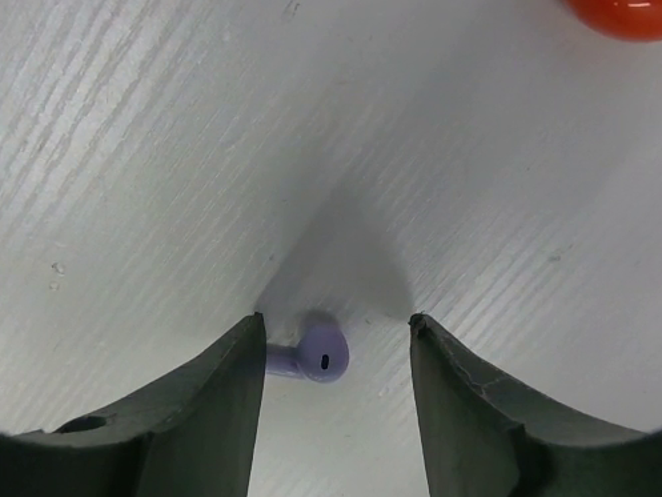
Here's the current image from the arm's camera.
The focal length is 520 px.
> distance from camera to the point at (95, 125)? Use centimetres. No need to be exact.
13 centimetres.
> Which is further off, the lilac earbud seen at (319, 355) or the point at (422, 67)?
The lilac earbud seen at (319, 355).
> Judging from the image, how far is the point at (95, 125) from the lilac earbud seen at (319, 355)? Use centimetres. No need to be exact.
8 centimetres.
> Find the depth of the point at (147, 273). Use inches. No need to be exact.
6 inches.
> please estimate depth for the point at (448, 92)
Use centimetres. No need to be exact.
13 centimetres.
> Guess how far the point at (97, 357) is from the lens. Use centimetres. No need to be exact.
15 centimetres.
